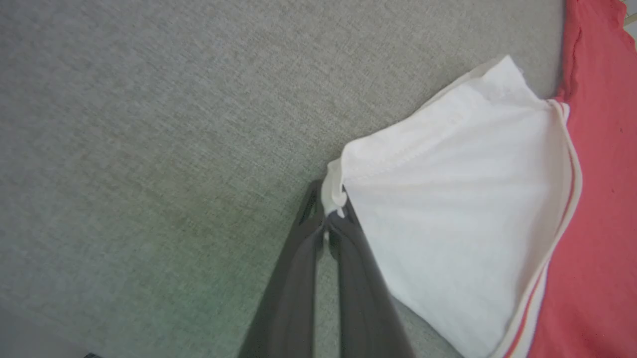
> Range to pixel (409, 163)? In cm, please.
approx. 12.2cm
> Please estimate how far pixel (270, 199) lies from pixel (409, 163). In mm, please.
approx. 71mm
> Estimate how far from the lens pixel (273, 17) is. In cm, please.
approx. 10.6cm
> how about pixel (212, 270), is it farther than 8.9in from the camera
no
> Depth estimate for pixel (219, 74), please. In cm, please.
approx. 9.8cm
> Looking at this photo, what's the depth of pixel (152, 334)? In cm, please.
approx. 8.7cm
